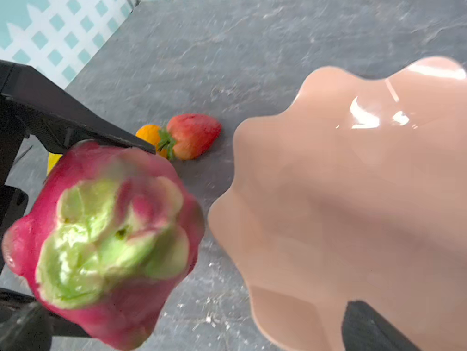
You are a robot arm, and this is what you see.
Dragging a cursor across the photo from the left edge to the right edge, which would it pass first, the dragon fruit at 100,249 or the strawberry at 190,135?

the dragon fruit

Does the strawberry at 190,135 fail to be farther from the lens than the dragon fruit at 100,249?

no

In a per-half count of items, which half's total, right or left, does the dragon fruit at 100,249 add to?

left

If the gripper traveled in a straight line from the camera to each object, which trip would be shorter, the dragon fruit at 100,249 or the strawberry at 190,135?

the dragon fruit

